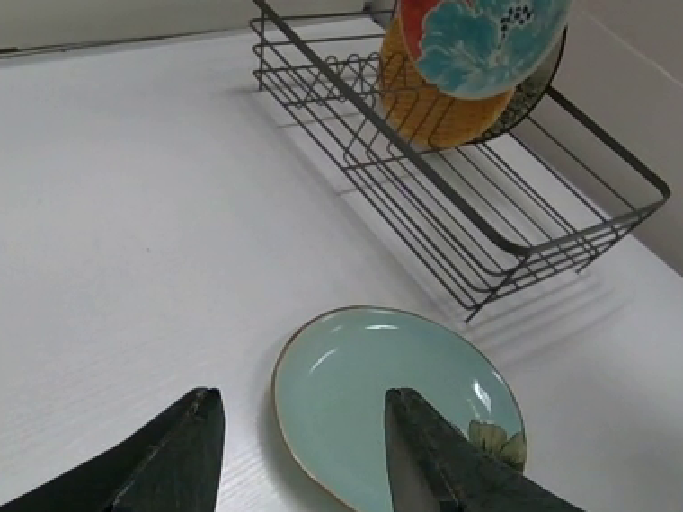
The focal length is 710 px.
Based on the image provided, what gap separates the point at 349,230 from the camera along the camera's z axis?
67.2 cm

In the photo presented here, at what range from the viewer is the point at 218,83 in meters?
0.784

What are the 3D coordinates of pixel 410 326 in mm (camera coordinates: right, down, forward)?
(57, 59, 582)

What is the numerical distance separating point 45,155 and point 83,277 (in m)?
0.148

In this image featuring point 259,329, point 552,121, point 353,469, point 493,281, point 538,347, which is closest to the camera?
point 353,469

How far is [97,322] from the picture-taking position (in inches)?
20.05

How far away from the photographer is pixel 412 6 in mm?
732

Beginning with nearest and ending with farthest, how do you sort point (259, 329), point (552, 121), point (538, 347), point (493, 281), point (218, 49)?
point (259, 329)
point (538, 347)
point (493, 281)
point (218, 49)
point (552, 121)

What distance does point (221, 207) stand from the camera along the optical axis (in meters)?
0.642

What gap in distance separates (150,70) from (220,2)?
17.6 cm

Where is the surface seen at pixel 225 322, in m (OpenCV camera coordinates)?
(-0.091, 0.052, 0.546)

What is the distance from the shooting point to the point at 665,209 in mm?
851

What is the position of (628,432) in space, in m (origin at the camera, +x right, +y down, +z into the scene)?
(0.247, 0.152, 0.596)

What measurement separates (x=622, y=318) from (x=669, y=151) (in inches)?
9.55

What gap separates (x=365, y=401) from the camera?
527 millimetres

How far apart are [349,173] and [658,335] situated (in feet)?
1.161

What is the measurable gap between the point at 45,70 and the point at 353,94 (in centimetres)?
30.6

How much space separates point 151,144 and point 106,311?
0.704 ft

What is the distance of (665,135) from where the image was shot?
2.724ft

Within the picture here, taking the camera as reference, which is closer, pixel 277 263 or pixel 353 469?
pixel 353 469

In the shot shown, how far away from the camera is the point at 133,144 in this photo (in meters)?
0.667

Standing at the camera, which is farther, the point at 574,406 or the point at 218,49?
the point at 218,49

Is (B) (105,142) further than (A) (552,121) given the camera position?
No
